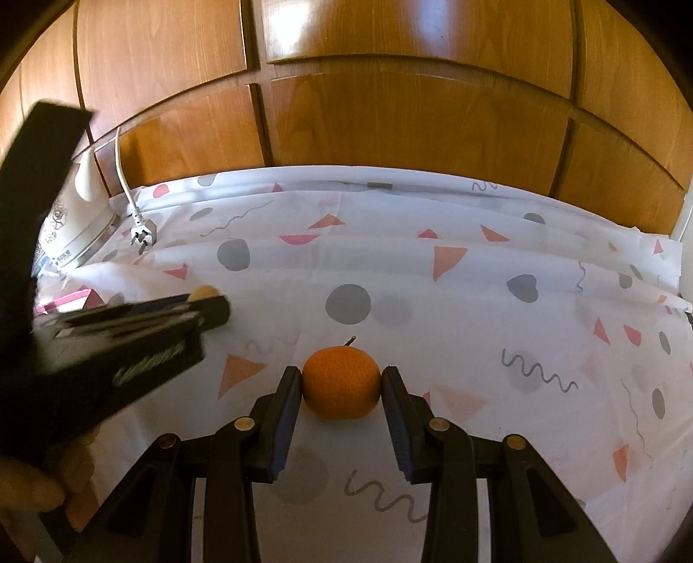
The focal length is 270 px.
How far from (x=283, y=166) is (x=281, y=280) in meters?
0.177

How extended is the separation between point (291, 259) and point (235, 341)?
73 millimetres

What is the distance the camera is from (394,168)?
0.288 metres

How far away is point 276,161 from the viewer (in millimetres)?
307

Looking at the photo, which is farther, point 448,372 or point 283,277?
point 283,277

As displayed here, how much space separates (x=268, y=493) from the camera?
0.334ft

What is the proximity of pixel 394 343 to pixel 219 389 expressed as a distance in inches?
4.27

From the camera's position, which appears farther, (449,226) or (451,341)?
(449,226)

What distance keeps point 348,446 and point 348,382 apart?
0.039 meters

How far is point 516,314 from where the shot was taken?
164 millimetres

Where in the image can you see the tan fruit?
(204, 292)

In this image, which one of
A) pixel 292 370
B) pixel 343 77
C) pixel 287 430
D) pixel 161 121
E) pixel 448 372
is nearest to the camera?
pixel 287 430

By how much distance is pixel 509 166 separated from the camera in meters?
0.249

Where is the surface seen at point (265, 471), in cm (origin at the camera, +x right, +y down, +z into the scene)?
(-2.1, 4.8, 6.3)

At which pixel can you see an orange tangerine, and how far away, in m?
(340, 382), 0.110 m

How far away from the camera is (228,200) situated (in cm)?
29.4

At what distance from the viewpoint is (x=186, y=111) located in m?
0.248

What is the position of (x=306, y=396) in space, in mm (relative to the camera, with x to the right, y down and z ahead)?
(-15, 43, 117)

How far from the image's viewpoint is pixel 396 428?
88 mm
